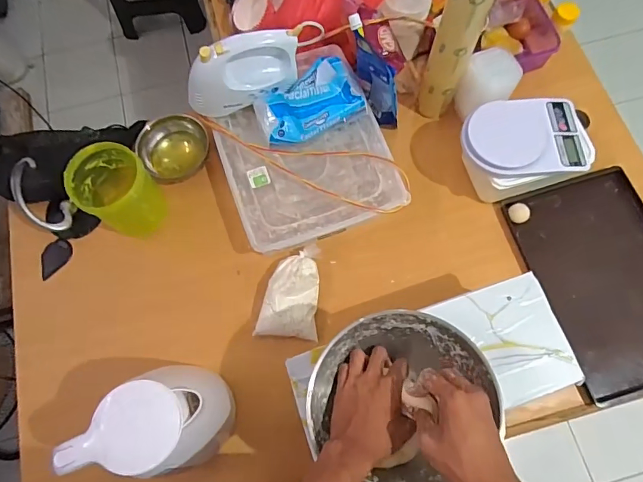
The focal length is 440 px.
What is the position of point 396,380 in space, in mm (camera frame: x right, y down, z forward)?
(90, 166, 526)

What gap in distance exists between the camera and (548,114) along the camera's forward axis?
74.4 cm

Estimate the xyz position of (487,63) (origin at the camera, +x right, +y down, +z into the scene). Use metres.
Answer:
(0.285, -0.304, 0.759)

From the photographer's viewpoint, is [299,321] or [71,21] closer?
[299,321]

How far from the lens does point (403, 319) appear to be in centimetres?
54.6

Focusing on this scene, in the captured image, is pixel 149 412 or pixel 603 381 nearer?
pixel 149 412

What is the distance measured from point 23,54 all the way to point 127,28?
0.407 meters

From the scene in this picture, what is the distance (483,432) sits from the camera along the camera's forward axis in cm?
42.1

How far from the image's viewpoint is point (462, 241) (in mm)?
806

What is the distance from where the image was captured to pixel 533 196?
2.581 ft

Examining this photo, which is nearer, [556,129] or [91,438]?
[91,438]

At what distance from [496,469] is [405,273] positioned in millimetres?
407

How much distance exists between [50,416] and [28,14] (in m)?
1.791

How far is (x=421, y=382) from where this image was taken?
48.2 cm

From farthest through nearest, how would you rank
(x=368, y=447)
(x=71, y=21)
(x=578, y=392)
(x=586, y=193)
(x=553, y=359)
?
(x=71, y=21) > (x=586, y=193) > (x=578, y=392) > (x=553, y=359) > (x=368, y=447)

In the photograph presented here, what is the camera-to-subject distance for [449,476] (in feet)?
1.382

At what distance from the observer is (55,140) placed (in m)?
0.806

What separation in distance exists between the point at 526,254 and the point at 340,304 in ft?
1.109

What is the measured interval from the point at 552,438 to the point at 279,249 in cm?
115.4

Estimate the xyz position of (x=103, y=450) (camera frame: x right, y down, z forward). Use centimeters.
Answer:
(-24.8, 23.8, 50.4)

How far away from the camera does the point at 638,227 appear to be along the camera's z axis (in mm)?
795

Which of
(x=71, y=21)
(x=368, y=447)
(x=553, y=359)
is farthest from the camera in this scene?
(x=71, y=21)

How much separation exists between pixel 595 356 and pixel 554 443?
2.651ft
